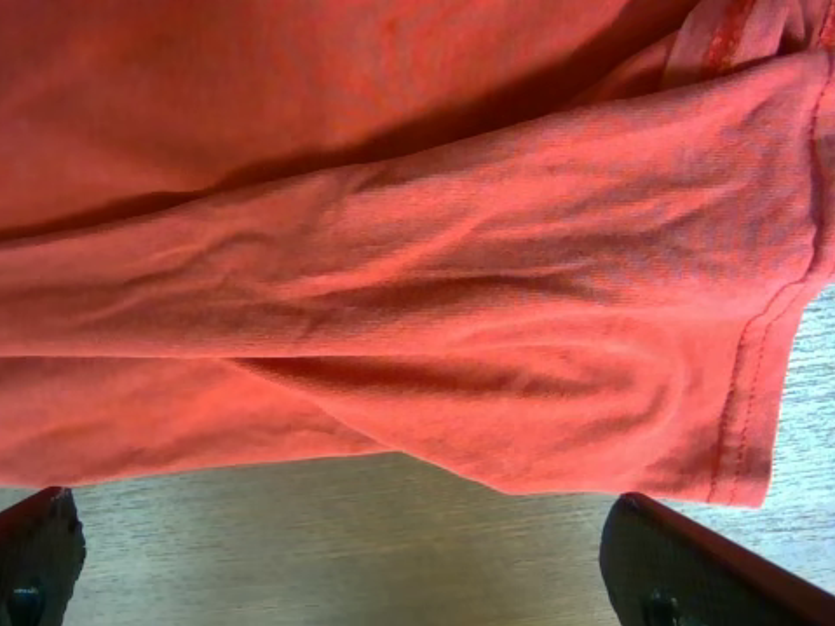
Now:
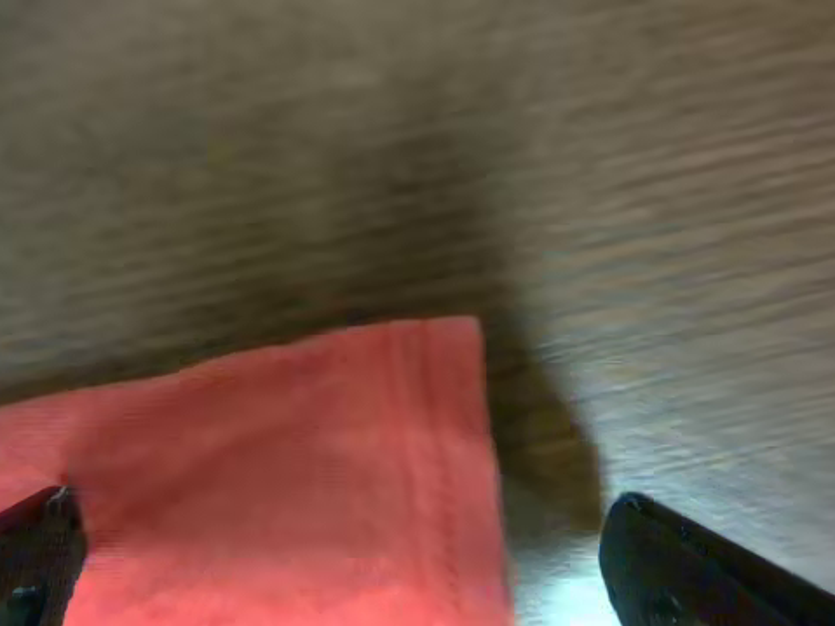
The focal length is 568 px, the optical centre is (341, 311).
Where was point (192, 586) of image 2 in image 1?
out of view
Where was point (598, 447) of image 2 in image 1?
out of view
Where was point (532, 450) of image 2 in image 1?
out of view
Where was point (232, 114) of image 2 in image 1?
out of view
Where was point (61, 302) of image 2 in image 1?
out of view
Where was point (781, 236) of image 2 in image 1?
out of view
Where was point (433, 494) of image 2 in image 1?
out of view
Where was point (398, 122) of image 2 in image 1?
out of view
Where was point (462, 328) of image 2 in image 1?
out of view
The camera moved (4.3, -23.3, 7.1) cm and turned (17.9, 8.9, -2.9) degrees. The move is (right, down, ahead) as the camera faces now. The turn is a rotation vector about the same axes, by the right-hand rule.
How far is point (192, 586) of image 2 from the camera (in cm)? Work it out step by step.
Same point in image 1: out of view, so can't triangulate
Estimated depth ≈ 10.2 cm
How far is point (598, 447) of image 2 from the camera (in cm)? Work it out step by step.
Same point in image 1: out of view, so can't triangulate
Estimated depth ≈ 10.1 cm
